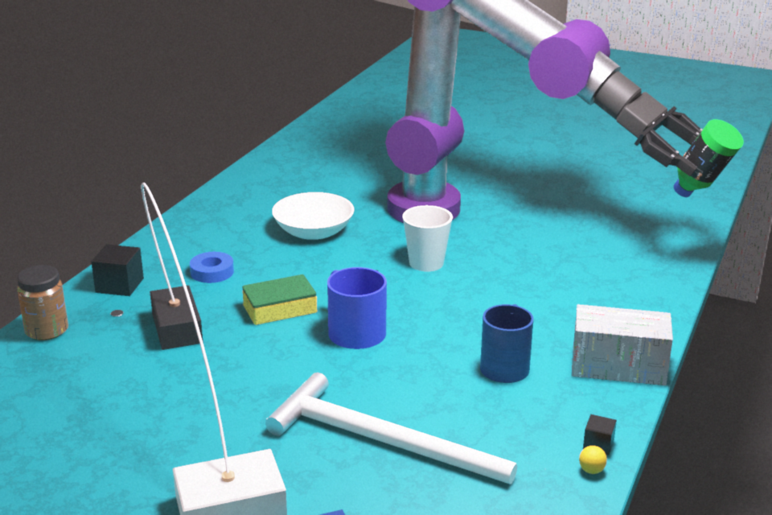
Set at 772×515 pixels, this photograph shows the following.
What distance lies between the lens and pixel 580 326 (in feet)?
4.843

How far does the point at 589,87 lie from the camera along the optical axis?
1689mm

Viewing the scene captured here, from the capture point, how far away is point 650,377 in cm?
148.2

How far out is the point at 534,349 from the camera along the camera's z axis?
5.118 feet

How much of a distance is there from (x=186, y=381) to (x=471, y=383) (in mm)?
381

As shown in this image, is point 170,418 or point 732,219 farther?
point 732,219

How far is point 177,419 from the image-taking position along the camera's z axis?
1.415 m

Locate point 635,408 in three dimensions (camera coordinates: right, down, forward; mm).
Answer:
(322, 194, 1439)

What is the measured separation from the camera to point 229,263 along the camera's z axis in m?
1.737

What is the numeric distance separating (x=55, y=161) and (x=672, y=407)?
2.272 meters

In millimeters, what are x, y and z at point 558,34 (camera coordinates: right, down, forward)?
(260, -337, 1684)

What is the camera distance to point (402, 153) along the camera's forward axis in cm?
185.2

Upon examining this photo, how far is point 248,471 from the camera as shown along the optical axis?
49.56 inches

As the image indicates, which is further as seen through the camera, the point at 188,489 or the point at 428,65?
the point at 428,65

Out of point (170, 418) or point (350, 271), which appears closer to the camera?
point (170, 418)

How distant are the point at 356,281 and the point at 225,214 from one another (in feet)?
1.384

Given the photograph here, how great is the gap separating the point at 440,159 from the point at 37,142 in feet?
8.187
